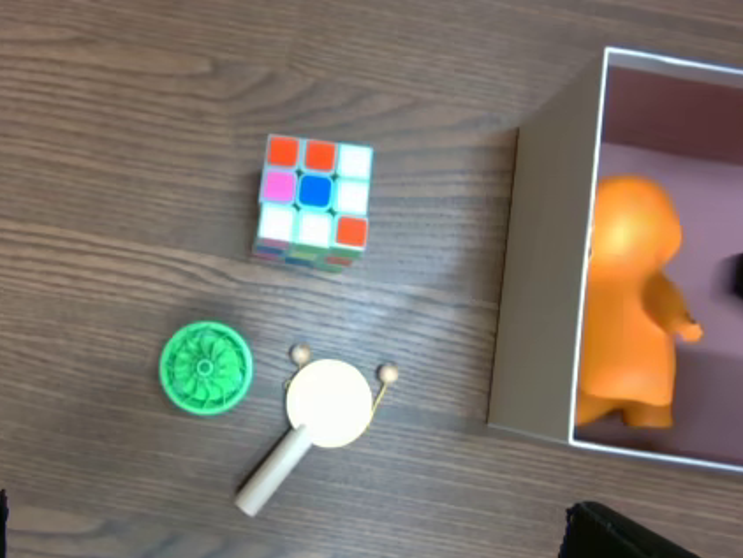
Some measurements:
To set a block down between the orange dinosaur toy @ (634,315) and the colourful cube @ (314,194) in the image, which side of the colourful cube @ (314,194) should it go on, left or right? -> Right
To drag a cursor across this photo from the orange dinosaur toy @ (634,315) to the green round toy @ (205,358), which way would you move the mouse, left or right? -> Left
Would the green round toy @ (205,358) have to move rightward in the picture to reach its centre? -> Yes
